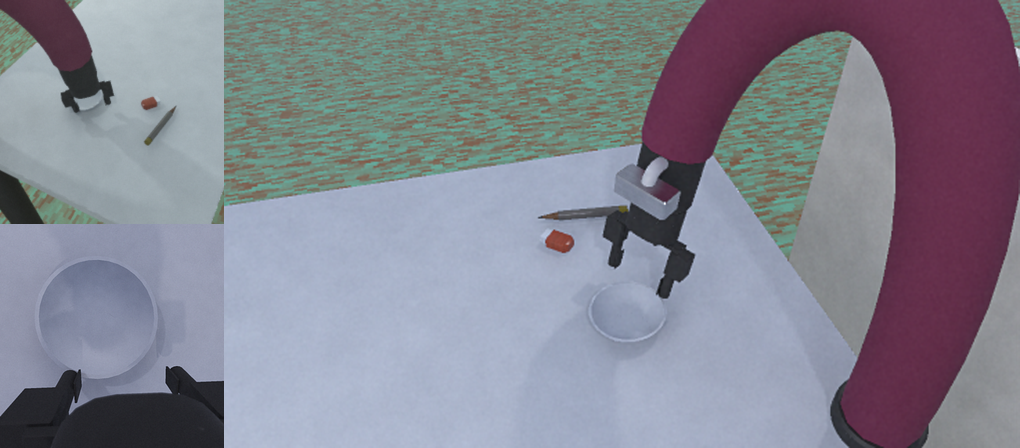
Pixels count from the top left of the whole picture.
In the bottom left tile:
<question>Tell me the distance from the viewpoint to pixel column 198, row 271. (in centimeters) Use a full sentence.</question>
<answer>Along the camera's viewing axis, pixel column 198, row 271 is 18.8 centimeters out.</answer>
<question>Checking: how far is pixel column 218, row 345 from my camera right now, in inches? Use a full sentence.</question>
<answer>Pixel column 218, row 345 has a depth from the camera of 7.5 inches.</answer>
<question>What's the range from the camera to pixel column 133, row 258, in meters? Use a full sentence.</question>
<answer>The range from the camera to pixel column 133, row 258 is 0.182 meters.</answer>
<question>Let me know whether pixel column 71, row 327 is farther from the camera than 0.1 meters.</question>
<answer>yes</answer>
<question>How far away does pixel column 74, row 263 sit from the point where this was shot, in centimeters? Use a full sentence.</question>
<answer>Looking through the camera, pixel column 74, row 263 is about 15.5 centimeters away.</answer>
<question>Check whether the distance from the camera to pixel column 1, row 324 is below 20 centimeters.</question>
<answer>yes</answer>
